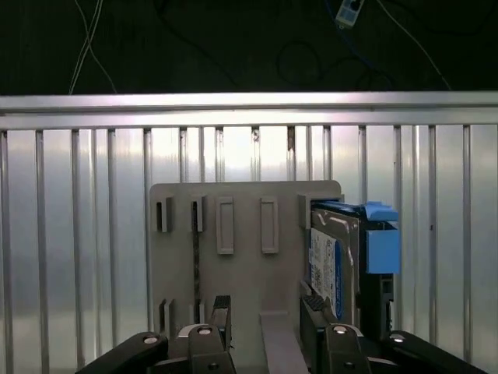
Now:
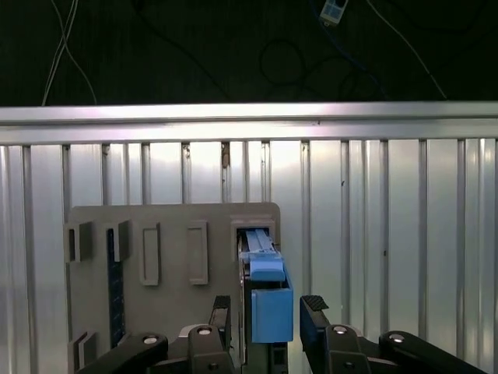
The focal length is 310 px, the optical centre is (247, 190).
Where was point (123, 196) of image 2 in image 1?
[198, 175]
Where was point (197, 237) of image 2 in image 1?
[269, 210]
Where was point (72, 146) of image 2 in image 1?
[153, 129]
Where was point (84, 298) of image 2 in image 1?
[163, 266]
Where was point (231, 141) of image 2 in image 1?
[296, 126]
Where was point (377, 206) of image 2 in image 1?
[426, 184]
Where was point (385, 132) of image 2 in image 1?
[433, 119]
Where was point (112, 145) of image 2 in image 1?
[189, 129]
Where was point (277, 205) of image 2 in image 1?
[338, 182]
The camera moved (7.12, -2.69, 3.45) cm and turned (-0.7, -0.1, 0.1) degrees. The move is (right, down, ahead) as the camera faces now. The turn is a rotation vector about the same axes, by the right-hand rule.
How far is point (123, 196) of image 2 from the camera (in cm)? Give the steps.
Match in image 1: (198, 175)
Lens distortion: small
Corrected for the turn = (198, 175) rotated by (0.7, 0.1, -0.1) degrees = (198, 171)
Parallax in x = 198 − 123 = 75 px
Pixels from centre = 198 − 247 = -49 px
Depth = (focal length × move right − pixels from centre × move ahead) ÷ parallax = (310 × 7.12 − (-49) × 3.45) ÷ 75 = (2207.2 − (-169.05)) ÷ 75 = 2376.25 ÷ 75 = 31.7 cm
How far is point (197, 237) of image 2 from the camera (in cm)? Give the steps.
Match in image 1: (269, 210)
Lens distortion: small
Corrected for the turn = (269, 210) rotated by (0.7, 0.1, -0.1) degrees = (270, 206)
Parallax in x = 270 − 197 = 73 px
Pixels from centre = 270 − 247 = 23 px
Depth = (focal length × move right − pixels from centre × move ahead) ÷ parallax = (310 × 7.12 − 23 × 3.45) ÷ 73 = (2207.2 − 79.35) ÷ 73 = 2127.85 ÷ 73 = 29.1 cm
